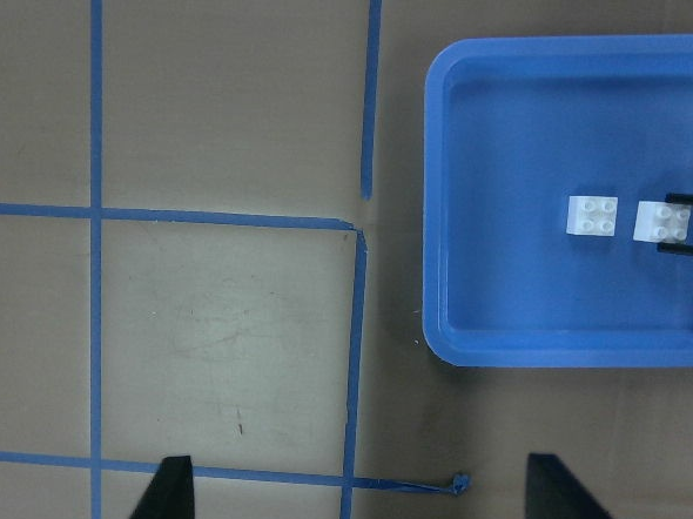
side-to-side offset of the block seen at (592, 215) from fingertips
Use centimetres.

right 21.2

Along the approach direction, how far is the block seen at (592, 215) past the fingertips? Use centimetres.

29.6

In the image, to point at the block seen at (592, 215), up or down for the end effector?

up

